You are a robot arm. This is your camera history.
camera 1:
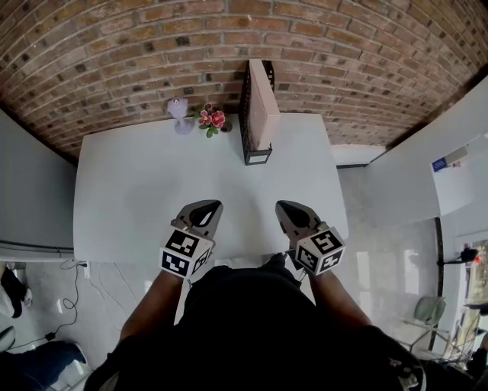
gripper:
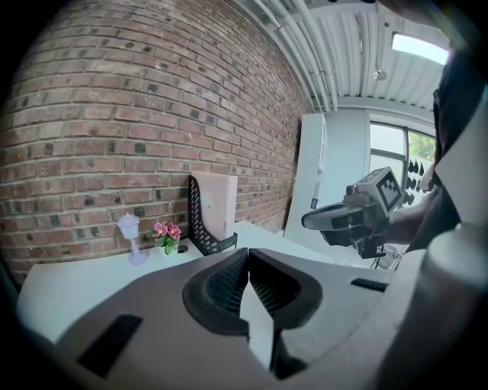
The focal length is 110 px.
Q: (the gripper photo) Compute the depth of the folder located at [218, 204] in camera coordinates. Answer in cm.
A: 36.0 cm
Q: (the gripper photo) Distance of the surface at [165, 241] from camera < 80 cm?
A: yes
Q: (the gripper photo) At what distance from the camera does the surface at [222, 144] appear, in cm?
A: 56.7 cm
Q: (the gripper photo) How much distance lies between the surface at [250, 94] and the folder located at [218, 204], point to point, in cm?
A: 73.1 cm
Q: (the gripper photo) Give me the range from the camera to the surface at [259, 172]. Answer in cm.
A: 86.2 cm
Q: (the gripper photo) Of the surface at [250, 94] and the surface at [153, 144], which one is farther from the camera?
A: the surface at [250, 94]
